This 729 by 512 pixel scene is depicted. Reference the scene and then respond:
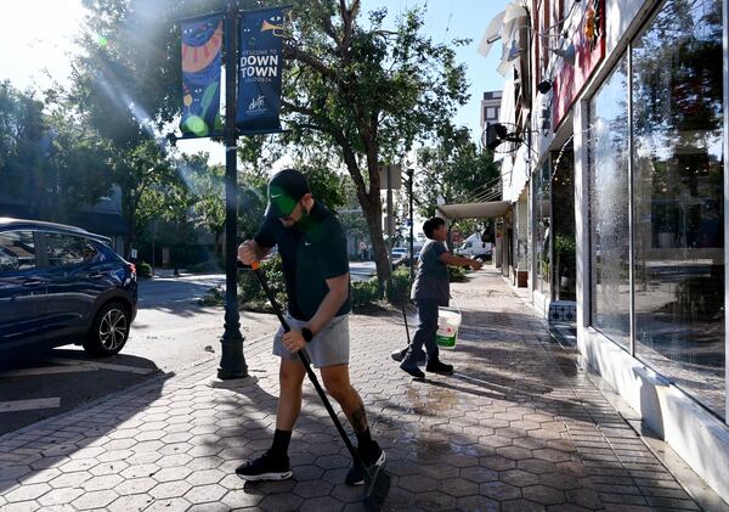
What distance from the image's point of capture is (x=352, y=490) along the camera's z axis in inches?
136

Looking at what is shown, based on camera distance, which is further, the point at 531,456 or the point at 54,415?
the point at 54,415

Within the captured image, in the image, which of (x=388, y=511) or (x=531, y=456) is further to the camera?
(x=531, y=456)

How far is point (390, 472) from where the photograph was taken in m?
3.71

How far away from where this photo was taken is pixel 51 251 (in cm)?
667

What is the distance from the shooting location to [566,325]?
1033 cm

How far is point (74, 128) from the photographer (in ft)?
77.0

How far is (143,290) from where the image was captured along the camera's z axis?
22312mm

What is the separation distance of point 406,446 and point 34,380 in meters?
4.41

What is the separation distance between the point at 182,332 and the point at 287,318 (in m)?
7.04

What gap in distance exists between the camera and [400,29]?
46.8ft

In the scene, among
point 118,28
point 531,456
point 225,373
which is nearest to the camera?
point 531,456

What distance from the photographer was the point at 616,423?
473cm

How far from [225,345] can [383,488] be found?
3372 mm

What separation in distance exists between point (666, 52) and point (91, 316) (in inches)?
259

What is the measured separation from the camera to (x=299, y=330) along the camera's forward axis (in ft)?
11.1

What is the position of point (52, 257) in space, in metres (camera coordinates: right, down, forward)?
(-3.51, 0.01, 6.66)

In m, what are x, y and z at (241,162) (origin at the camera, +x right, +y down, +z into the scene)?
(-3.78, -2.87, 18.12)

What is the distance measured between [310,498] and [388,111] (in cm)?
1153

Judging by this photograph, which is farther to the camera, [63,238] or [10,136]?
[10,136]

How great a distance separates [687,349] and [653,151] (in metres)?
1.72

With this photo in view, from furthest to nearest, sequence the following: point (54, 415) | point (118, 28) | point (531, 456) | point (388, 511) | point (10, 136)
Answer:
1. point (10, 136)
2. point (118, 28)
3. point (54, 415)
4. point (531, 456)
5. point (388, 511)

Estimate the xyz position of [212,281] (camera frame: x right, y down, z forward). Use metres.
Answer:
(-7.65, 1.28, 29.67)
